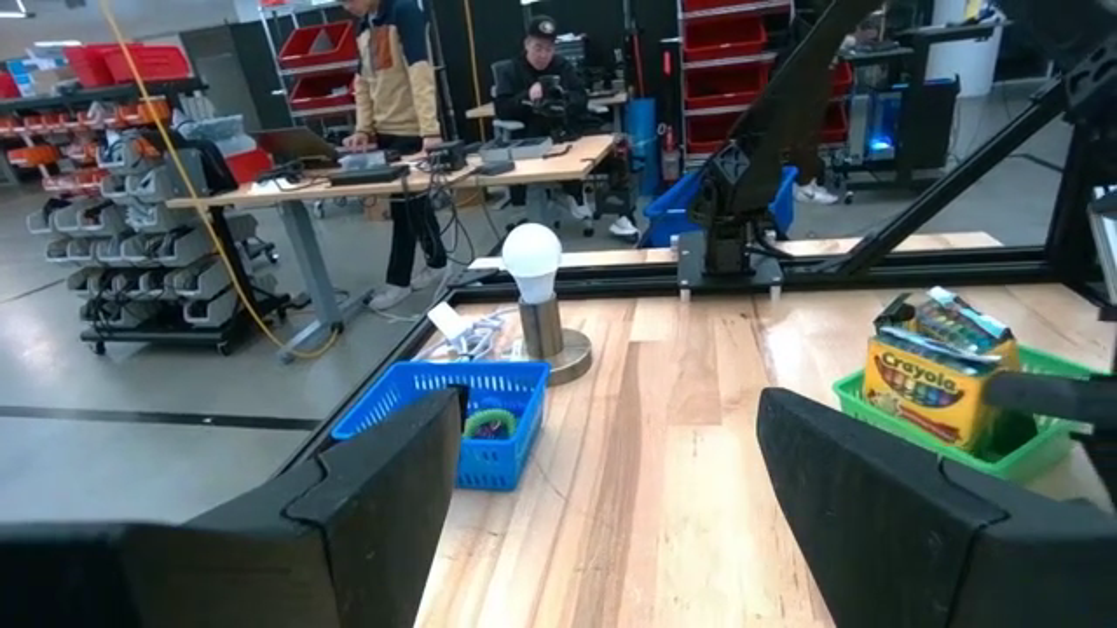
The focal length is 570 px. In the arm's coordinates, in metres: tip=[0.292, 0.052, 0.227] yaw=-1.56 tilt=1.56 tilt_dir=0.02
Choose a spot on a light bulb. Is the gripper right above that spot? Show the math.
Light bulb: pixel (533, 246)
Where the gripper would land: below the picture
Gap right in the picture ≈ -0.051 m
Gap up in the picture ≈ 0.433 m
Picture right, in the arm's axes = (cos(yaw), sin(yaw)) = (cos(-1.56), sin(-1.56)) = (0.011, -1.000)
Picture up, in the arm's axes = (-sin(yaw), cos(yaw)) = (1.000, 0.011)
Move = gap right × picture right + gap up × picture up = -0.051 × (0.011, -1.000) + 0.433 × (1.000, 0.011) = (0.432, 0.056) m
New position = tip + move = (0.292, 0.052) + (0.432, 0.056) = (0.724, 0.108) m
Length of the move = √(0.432² + 0.056²) = 0.436 m
Lined up (within 0.02 m)? 0.436 ≥ 0.02, so no
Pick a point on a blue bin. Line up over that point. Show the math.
Blue bin: pixel (507, 384)
Where the gripper would land: below the picture
Gap right in the picture ≈ -0.088 m
Gap up in the picture ≈ 0.354 m
Picture right, in the arm's axes = (cos(yaw), sin(yaw)) = (cos(-1.56), sin(-1.56)) = (0.011, -1.000)
Picture up, in the arm's axes = (-sin(yaw), cos(yaw)) = (1.000, 0.011)
Move = gap right × picture right + gap up × picture up = -0.088 × (0.011, -1.000) + 0.354 × (1.000, 0.011) = (0.353, 0.092) m
New position = tip + move = (0.292, 0.052) + (0.353, 0.092) = (0.645, 0.144) m
Length of the move = √(0.353² + 0.092²) = 0.365 m
Already lined up (within 0.02 m)? 0.365 ≥ 0.02, so no
